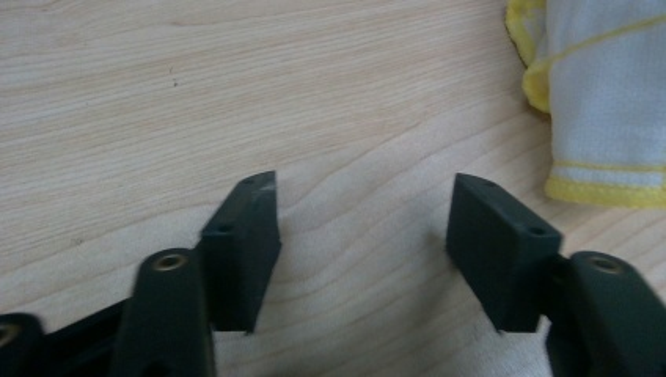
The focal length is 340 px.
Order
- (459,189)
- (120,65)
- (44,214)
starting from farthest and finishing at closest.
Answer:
(120,65)
(44,214)
(459,189)

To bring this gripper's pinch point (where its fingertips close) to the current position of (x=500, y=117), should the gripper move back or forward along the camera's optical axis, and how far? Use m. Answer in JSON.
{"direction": "forward", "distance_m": 0.018}

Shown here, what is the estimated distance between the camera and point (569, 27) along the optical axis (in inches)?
4.18

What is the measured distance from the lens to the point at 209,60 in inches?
5.77

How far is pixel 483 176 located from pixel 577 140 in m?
0.029

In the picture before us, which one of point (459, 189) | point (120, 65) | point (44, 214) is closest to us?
point (459, 189)

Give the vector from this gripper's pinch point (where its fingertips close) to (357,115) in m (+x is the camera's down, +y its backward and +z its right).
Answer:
(-0.036, -0.018, 0.000)

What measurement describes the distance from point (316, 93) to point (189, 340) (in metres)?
0.108

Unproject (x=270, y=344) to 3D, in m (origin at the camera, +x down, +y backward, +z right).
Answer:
(0.042, -0.092, -0.017)

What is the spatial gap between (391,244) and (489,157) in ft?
0.165

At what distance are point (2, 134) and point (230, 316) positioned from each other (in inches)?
4.95

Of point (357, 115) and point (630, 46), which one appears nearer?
point (630, 46)

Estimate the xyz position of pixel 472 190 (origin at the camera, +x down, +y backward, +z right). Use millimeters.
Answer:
(0, -83, 34)

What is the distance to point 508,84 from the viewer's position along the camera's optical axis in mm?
141

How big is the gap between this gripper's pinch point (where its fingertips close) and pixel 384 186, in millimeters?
12

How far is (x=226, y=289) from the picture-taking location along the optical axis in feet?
0.227

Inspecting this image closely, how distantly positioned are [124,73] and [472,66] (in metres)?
0.147

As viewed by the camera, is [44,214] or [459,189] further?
[44,214]

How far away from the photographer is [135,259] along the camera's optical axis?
4.08 inches

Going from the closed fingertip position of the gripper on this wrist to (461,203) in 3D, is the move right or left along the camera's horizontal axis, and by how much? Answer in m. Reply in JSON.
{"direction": "right", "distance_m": 0.023}

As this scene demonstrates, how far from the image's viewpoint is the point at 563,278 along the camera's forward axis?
65mm

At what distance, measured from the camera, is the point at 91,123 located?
129 millimetres

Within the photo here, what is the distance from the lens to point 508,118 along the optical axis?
5.18 inches

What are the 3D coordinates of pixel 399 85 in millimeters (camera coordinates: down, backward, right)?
(-42, -140, 27)

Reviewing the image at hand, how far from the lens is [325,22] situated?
15.9 cm

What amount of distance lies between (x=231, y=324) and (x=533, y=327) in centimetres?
6.3

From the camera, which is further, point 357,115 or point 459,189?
point 357,115
